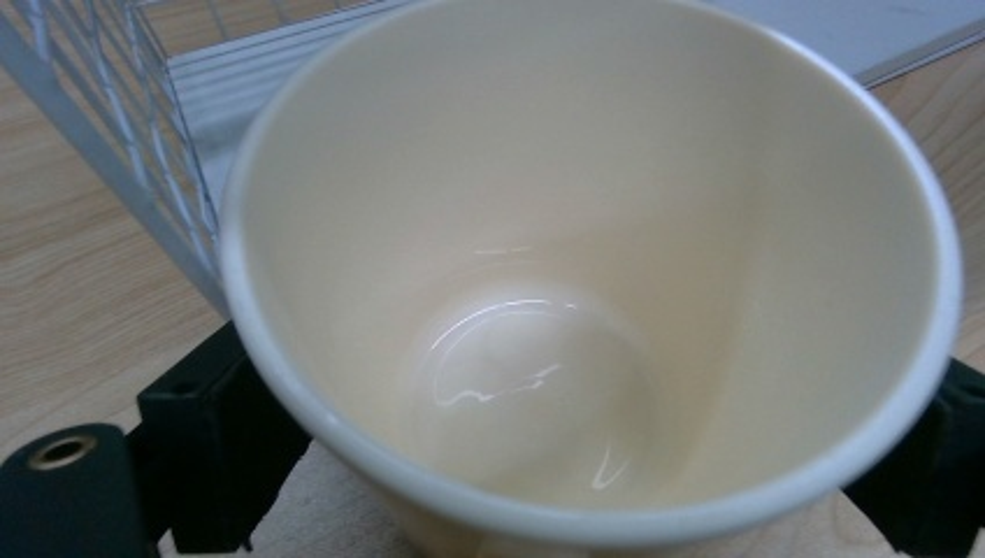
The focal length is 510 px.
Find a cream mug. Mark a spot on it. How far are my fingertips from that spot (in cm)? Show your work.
Where the fingertips would meet: at (535, 312), depth: about 11.4 cm
Cream mug: at (588, 245), depth: about 12.9 cm
Forward = object depth - fingertip depth = 12.9 - 11.4 = 1.5 cm
Right of the fingertips: about 1.5 cm
Down from the fingertips: about -1.6 cm
Straight-line distance = sqrt(forward^2 + right^2 + down^2) = sqrt(1.5^2 + 1.5^2 + (-1.6)^2) = 2.7 cm
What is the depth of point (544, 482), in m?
0.109
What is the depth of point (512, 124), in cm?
10.4
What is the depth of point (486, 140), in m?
0.106
